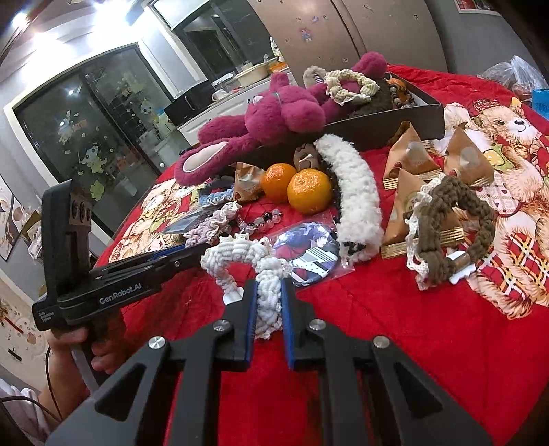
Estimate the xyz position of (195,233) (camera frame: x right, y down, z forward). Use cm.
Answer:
(-7.3, 0.5, 20.3)

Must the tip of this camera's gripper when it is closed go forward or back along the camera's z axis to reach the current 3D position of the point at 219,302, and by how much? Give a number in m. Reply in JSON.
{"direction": "forward", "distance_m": 0.032}

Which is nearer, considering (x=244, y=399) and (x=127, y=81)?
(x=244, y=399)

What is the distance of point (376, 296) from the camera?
10.7 centimetres

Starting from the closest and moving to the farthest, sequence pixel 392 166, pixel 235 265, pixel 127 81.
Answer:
pixel 392 166 → pixel 235 265 → pixel 127 81

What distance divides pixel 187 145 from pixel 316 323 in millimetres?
2412

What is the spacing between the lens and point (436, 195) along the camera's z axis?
0.08 m

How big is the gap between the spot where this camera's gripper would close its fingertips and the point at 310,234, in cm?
5.4

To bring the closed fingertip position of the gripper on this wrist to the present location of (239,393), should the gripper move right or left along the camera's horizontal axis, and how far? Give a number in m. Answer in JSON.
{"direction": "left", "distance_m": 0.019}

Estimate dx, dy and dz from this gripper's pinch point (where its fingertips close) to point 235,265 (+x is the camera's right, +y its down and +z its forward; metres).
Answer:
(-0.031, -0.004, 0.054)

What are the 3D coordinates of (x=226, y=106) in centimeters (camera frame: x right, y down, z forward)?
(-37.0, -106.0, 158.7)

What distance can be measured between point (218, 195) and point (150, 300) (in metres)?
0.15

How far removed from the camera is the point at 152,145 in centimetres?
176.7

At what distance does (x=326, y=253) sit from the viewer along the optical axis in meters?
0.14

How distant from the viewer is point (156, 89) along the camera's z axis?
5.743 ft

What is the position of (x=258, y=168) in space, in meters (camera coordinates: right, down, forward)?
(-0.011, -0.068, 0.232)

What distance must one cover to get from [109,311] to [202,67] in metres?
2.47

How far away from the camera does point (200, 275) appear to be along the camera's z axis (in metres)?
0.20

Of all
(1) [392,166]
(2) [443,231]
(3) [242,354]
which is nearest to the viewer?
(3) [242,354]

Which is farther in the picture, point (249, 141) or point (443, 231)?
point (249, 141)

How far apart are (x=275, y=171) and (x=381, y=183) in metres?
0.10

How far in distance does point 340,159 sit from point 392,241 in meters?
0.08

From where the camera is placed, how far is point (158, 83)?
5.670 ft

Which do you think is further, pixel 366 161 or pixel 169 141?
pixel 169 141

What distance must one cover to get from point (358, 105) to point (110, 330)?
1.112 ft

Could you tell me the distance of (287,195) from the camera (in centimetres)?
19.8

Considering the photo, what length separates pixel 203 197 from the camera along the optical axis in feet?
0.86
